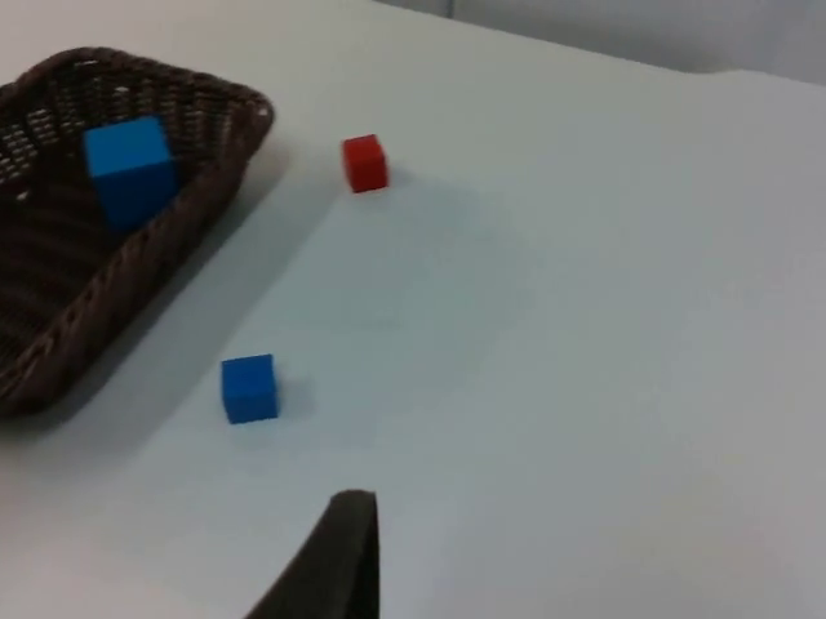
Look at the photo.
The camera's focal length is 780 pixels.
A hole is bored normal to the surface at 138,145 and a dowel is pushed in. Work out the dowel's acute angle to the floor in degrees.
Roughly 88°.
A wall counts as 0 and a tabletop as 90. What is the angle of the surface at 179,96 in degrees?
Roughly 14°.
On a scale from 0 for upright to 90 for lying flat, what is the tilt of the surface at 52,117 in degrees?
Roughly 17°.
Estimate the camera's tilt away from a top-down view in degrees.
Roughly 43°.
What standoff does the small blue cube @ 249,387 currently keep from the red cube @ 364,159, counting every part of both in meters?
Roughly 0.187 m.
